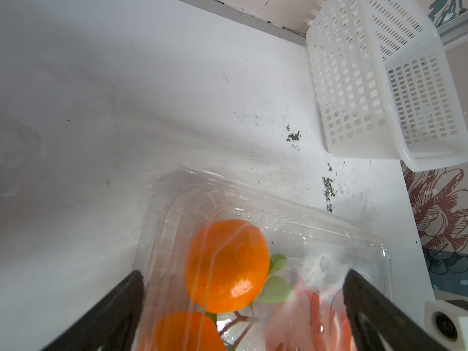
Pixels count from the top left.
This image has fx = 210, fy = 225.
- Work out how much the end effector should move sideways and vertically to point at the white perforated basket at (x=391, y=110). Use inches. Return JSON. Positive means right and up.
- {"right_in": 5.8, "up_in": 1.6}
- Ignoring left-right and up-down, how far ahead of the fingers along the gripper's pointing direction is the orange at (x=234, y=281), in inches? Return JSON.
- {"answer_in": 0.9}
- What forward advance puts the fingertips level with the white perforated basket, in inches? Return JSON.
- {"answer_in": 5.5}
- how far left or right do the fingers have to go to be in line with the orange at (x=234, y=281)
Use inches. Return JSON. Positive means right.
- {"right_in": -0.2}
